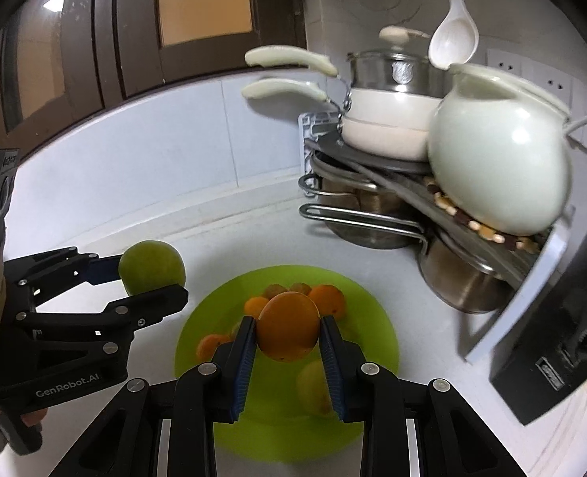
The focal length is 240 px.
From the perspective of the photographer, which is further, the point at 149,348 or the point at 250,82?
the point at 250,82

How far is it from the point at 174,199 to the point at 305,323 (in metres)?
0.379

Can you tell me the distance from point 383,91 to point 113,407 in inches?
13.46

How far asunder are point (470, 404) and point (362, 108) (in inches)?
13.98

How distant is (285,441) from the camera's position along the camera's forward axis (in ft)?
0.474

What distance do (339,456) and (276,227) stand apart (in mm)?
336

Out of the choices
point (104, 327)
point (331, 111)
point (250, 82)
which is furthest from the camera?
point (331, 111)

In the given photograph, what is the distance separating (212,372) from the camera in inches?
2.71

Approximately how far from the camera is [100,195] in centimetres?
32.7

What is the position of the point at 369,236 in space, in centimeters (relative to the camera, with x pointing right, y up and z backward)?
(10.6, 0.3, -33.1)

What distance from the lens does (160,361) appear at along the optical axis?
216mm

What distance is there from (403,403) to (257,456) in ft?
0.503

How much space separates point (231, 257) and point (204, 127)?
0.713 ft

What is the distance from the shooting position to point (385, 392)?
0.058 meters

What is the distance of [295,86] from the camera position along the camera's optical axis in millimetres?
299

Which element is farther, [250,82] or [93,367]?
[250,82]

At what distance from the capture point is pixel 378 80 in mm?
245

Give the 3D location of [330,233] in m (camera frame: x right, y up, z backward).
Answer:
(0.058, 0.008, -0.384)

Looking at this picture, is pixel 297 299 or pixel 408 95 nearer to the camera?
pixel 297 299

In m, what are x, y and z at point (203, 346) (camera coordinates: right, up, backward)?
(-0.081, -0.095, -0.193)

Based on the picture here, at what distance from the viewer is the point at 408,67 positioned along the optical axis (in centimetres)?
21.7

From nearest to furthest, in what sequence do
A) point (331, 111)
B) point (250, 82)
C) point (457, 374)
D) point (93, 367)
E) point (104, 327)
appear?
point (93, 367)
point (104, 327)
point (457, 374)
point (250, 82)
point (331, 111)

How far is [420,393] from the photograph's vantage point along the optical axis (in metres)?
0.062
